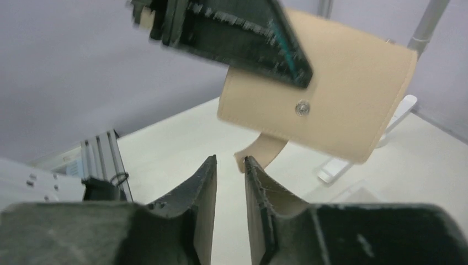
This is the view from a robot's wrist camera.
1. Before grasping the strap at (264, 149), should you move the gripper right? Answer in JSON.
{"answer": true}
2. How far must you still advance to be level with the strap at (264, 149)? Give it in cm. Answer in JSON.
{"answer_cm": 1.8}
